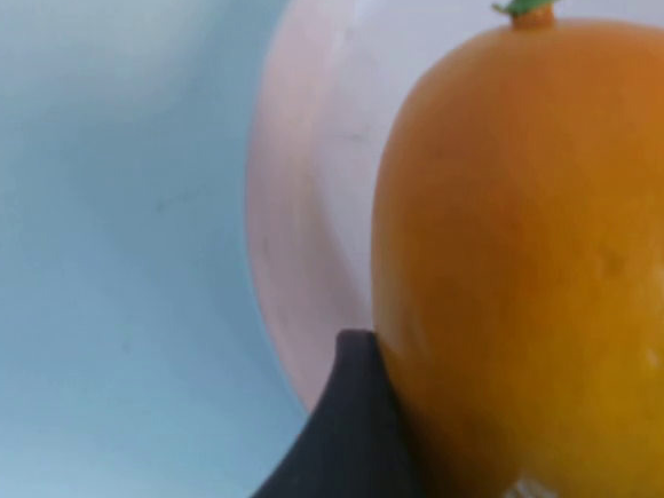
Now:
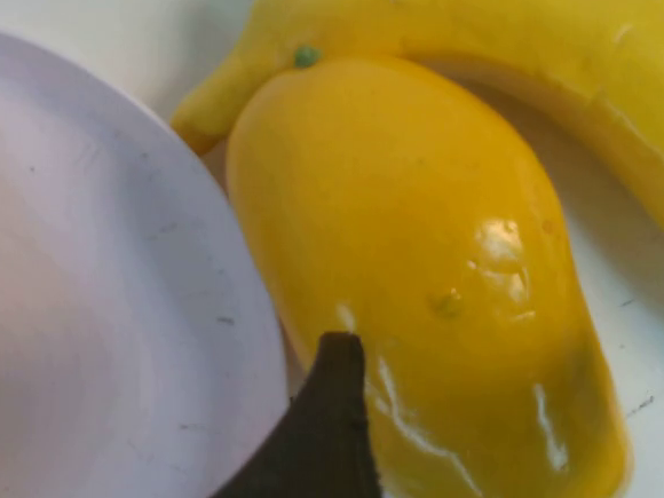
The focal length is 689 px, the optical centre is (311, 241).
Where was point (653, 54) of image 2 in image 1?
out of view
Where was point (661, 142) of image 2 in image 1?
out of view
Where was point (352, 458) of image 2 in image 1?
on the gripper
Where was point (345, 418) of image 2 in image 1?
on the gripper
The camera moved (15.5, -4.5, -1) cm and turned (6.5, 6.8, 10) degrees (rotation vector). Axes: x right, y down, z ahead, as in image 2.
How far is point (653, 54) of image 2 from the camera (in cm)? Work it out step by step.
In image 1: out of view, so can't triangulate
Depth ≈ 13.5 cm
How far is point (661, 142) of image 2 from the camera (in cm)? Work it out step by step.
In image 1: out of view, so can't triangulate
Depth ≈ 13.8 cm
